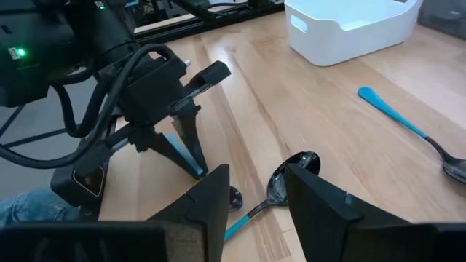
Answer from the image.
If the gripper must avoid moving toward the handle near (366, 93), should it shift right or left in the camera image?
Answer: left
Which side of the image centre has room free of the handle, left or right?
Answer: left
